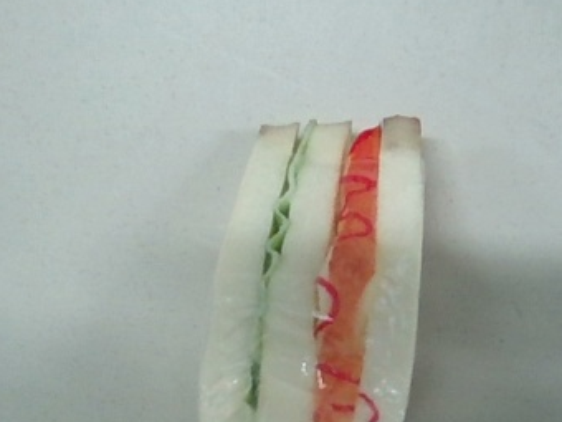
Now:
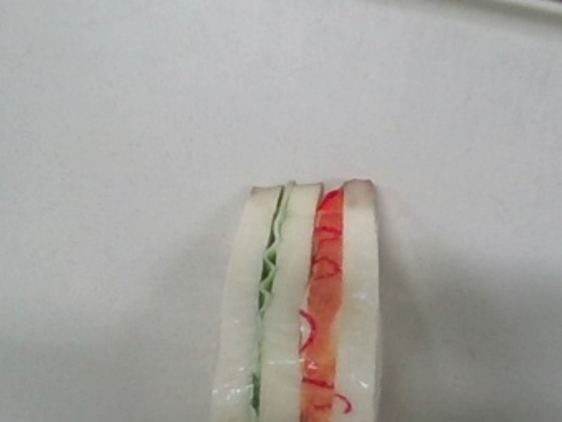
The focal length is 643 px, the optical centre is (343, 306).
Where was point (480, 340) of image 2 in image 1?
[527, 294]
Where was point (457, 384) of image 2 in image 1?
[502, 349]
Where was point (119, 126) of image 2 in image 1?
[89, 66]
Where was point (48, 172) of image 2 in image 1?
[10, 128]
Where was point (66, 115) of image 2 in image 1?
[26, 57]
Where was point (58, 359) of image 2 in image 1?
[38, 348]
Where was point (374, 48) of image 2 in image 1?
out of view
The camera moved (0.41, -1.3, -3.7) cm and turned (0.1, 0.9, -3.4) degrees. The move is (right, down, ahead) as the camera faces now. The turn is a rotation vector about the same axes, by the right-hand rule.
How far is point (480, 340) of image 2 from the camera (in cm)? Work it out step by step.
In image 1: (527, 294)
Lens distortion: small
Corrected for the turn = (527, 294) rotated by (-0.1, -0.9, 3.4) degrees = (516, 306)
Parallax in x = 516 − 480 = 36 px
Pixels from centre = 516 − 343 = 173 px
Depth = (focal length × move right − pixels from centre × move ahead) ÷ parallax = (643 × 0.41 − 173 × (-3.7)) ÷ 36 = (263.63 − (-640.1)) ÷ 36 = 903.73 ÷ 36 = 25.1 cm
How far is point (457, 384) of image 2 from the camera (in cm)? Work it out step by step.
In image 1: (502, 349)
Lens distortion: small
Corrected for the turn = (502, 349) rotated by (-0.1, -0.9, 3.4) degrees = (489, 359)
Parallax in x = 489 − 457 = 32 px
Pixels from centre = 489 − 343 = 146 px
Depth = (focal length × move right − pixels from centre × move ahead) ÷ parallax = (643 × 0.41 − 146 × (-3.7)) ÷ 32 = (263.63 − (-540.2)) ÷ 32 = 803.83 ÷ 32 = 25.1 cm
